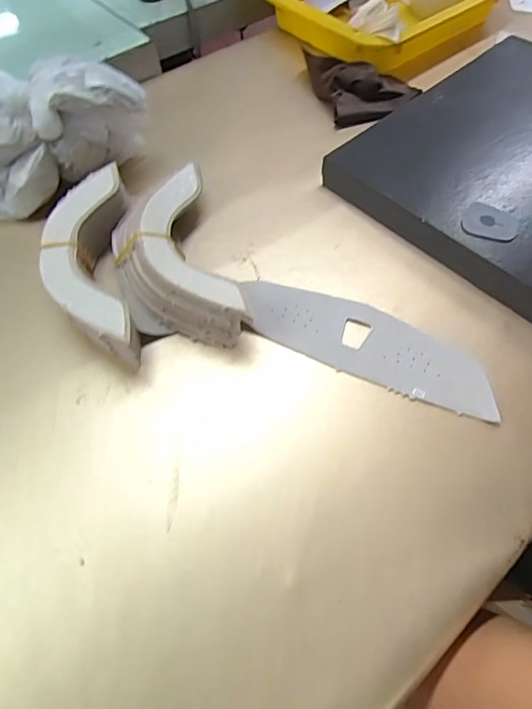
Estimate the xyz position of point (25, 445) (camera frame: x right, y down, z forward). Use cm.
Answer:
(-14.9, 5.6, 27.3)

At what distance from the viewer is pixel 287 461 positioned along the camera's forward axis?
0.273 m

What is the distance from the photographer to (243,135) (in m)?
0.433

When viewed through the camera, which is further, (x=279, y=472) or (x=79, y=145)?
(x=79, y=145)

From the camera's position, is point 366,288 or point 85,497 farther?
point 366,288

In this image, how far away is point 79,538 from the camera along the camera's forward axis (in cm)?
24.2

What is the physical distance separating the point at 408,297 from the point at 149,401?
0.648ft

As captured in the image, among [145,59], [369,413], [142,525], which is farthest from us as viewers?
[145,59]

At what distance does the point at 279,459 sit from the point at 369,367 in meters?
0.085

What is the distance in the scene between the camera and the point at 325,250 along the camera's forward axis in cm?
34.8

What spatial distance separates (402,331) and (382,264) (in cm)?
6.4

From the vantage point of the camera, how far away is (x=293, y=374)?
294 mm

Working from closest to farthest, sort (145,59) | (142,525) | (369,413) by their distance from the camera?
(142,525) < (369,413) < (145,59)

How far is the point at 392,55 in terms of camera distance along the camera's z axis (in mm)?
449

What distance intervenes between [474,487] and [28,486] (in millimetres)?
261

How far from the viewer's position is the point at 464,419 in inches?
10.87

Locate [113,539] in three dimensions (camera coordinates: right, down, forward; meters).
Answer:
(-0.084, 0.102, 0.243)

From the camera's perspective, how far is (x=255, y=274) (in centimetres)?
33.4

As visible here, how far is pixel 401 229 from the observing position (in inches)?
13.76

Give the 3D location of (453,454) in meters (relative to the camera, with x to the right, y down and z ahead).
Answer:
(0.114, 0.061, 0.269)

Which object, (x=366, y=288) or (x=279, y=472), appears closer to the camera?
(x=279, y=472)

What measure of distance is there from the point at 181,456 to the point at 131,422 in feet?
0.125

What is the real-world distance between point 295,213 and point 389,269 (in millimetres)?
94
